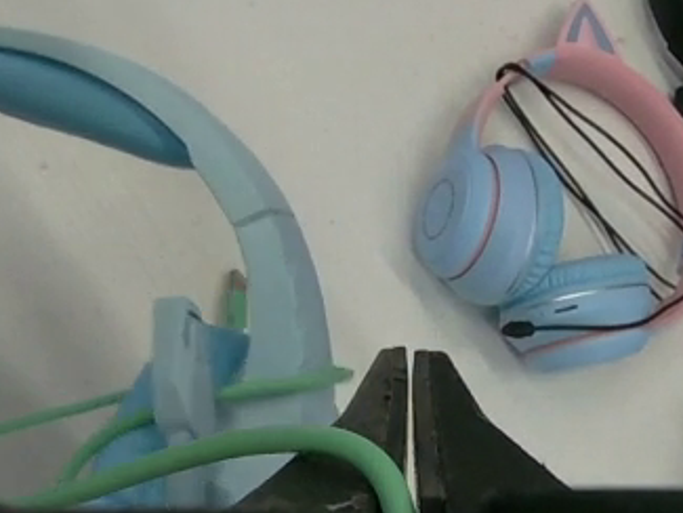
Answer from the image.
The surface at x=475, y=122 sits four hundred thirty-six millimetres from the camera.
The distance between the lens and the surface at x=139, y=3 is four hundred forty-one millimetres.
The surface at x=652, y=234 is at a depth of five hundred eleven millimetres.
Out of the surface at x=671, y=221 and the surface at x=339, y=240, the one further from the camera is the surface at x=671, y=221.
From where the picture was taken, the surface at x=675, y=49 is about five hundred twenty-one millimetres away.
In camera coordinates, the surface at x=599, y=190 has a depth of five hundred five millimetres.
